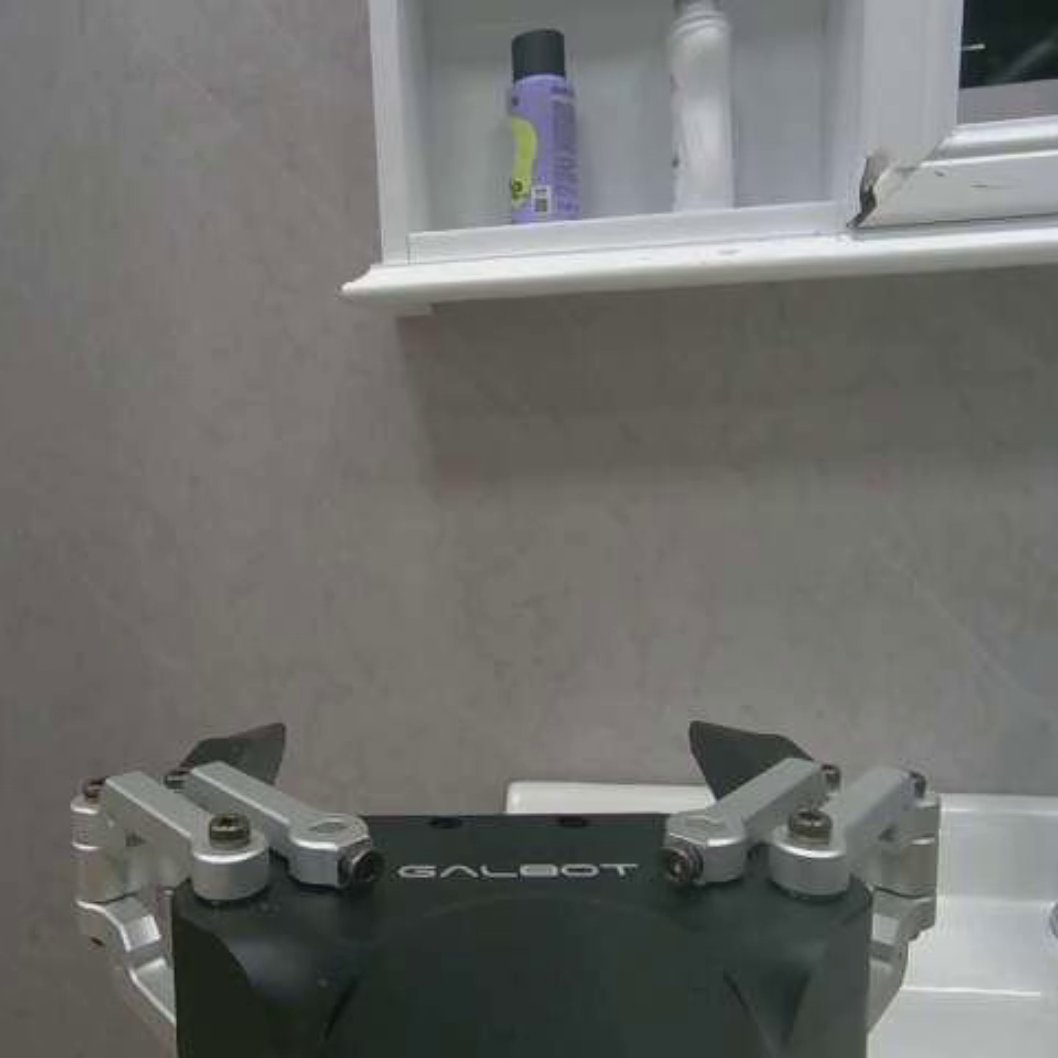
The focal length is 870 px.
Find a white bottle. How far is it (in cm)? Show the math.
Pixel: (697, 104)
Edge pixels: (672, 106), (731, 104)
Apparent size = √((731 - 672)² + (106 - 104)²) = 59 px
Actual size ≈ 3.6 cm
Distance = focal length × actual size / apparent size = 870 × 3.6 / 59 = 53.1 cm
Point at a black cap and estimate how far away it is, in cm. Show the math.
Pixel: (538, 56)
Edge pixels: (511, 56), (564, 51)
Apparent size = √((564 - 511)² + (56 - 51)²) = 53 px
Actual size ≈ 3.3 cm
Distance = focal length × actual size / apparent size = 870 × 3.3 / 53 = 54.2 cm
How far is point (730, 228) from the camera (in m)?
0.50
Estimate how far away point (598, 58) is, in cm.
59.2
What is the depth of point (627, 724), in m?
0.68
